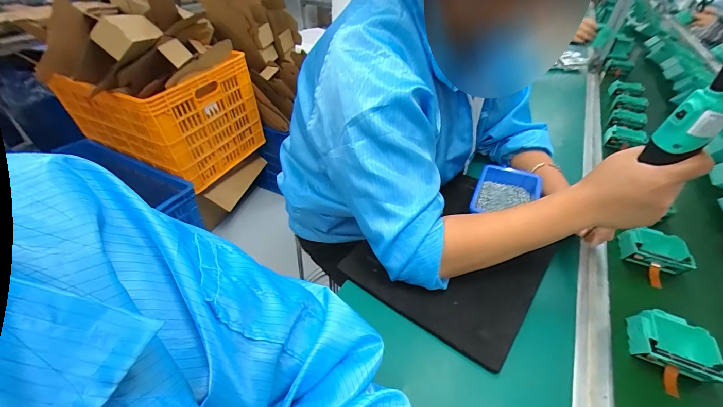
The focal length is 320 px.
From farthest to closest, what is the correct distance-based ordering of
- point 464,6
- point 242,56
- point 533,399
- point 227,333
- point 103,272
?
point 242,56, point 464,6, point 533,399, point 227,333, point 103,272

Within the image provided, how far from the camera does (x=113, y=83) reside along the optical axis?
1.094 metres

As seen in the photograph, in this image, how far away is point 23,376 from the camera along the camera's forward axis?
0.411ft

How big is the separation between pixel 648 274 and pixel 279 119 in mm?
1333

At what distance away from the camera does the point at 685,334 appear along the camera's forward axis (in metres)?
0.388

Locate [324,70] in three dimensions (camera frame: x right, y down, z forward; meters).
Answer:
(-0.056, -0.199, 0.486)

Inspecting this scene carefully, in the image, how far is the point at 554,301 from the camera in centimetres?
44.4

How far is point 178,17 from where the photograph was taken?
115.9cm

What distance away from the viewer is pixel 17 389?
12.4 cm

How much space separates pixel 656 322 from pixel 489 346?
208 mm

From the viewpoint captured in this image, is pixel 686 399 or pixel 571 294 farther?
pixel 571 294

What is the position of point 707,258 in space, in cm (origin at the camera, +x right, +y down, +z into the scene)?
(58.3, 9.3, 54.7)

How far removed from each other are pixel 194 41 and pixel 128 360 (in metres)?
1.341

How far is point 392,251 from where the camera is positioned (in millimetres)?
424

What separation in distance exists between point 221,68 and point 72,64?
468 mm

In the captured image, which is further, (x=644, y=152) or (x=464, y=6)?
(x=464, y=6)

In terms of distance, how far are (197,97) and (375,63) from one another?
3.166ft

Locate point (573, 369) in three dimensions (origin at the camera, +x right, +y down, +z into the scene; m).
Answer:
(0.247, 0.193, 0.377)

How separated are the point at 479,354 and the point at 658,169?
0.937 feet

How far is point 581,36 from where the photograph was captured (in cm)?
116.4

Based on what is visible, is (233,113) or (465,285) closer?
(465,285)

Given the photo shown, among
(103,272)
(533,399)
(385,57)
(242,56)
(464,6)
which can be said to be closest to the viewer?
(103,272)

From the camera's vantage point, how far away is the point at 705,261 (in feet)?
1.776
